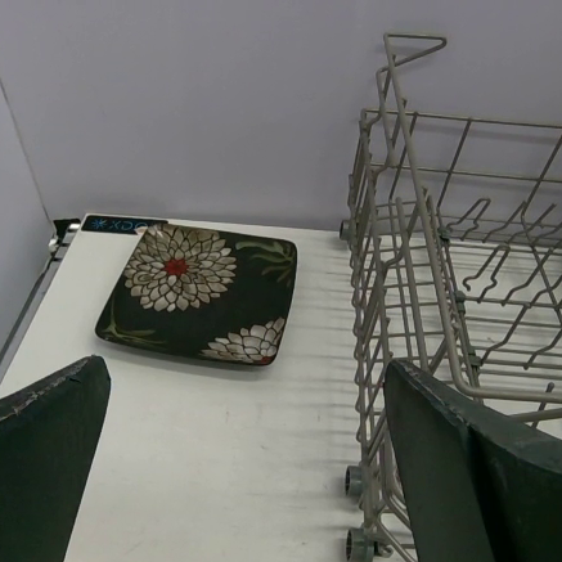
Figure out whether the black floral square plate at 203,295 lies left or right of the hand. Left
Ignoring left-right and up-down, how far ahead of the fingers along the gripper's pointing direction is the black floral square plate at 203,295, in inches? 11.7 in
